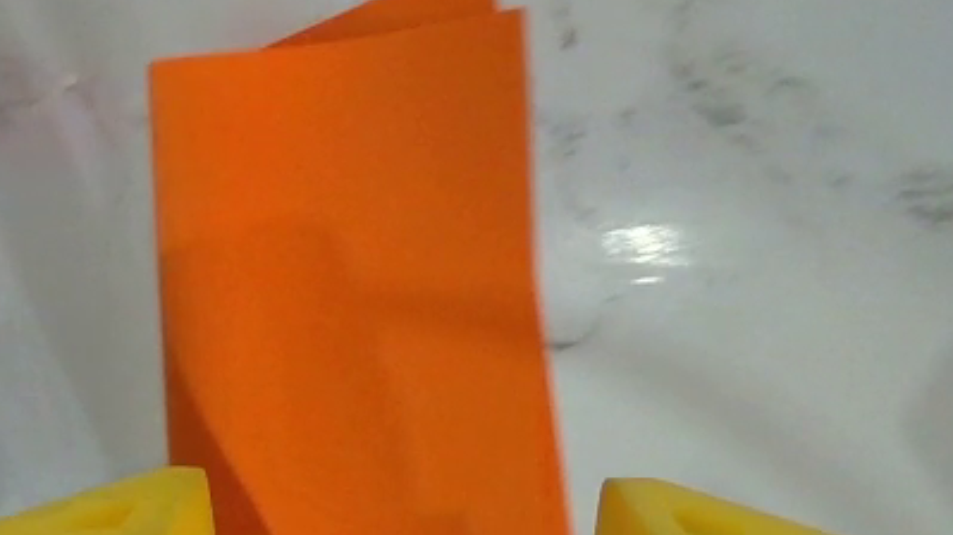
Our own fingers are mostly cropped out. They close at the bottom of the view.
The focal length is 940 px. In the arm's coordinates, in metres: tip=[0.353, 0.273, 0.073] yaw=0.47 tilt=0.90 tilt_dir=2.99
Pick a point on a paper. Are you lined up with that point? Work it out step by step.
Paper: at (342, 225)
Where the gripper would land, going straight down: (704, 425)
Offset right in the image ≈ -0.074 m
Offset up in the image ≈ 0.026 m
Image right, in the arm's axes = (cos(yaw), sin(yaw)) = (cos(0.47), sin(0.47)) = (0.892, 0.453)
Image up, in the arm's axes = (-sin(yaw), cos(yaw)) = (-0.453, 0.892)
Move = offset right × image right + offset up × image up = -0.074 × (0.892, 0.453) + 0.026 × (-0.453, 0.892) = (-0.078, -0.010) m
New position = tip + move = (0.353, 0.273) + (-0.078, -0.010) = (0.275, 0.263) m
Distance to move = √((-0.078)² + (-0.010)²) = 0.079 m
Lined up (within 0.02 m)? 0.079 ≥ 0.02, so no
